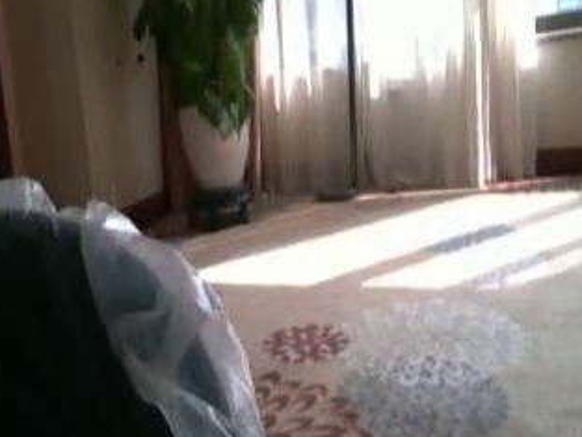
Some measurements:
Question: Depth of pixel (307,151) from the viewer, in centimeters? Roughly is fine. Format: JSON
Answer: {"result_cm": 326}

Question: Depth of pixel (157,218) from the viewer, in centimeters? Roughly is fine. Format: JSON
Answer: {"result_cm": 306}

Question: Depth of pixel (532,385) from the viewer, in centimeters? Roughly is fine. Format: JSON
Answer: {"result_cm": 125}

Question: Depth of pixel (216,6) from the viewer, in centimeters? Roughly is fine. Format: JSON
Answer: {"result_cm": 252}

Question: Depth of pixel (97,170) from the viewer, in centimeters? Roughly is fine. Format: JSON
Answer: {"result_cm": 266}

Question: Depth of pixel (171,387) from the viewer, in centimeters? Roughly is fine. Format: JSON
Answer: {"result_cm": 18}

